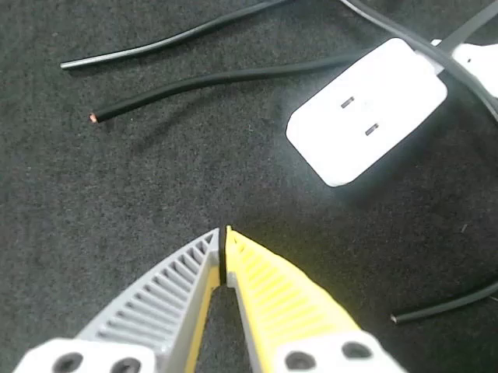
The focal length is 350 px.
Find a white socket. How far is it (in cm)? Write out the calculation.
Pixel: (366, 113)
Endpoints: (306, 160), (428, 60)
Span in pixels = √((428 - 306)² + (160 - 60)²) = 158 px
Physical span ≈ 5.5 cm
Distance = focal length × physical span / span in pixels = 350 × 5.5 / 158 = 12.2 cm
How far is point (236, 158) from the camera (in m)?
0.14
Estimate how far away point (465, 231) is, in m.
0.13
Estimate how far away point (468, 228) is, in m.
0.13
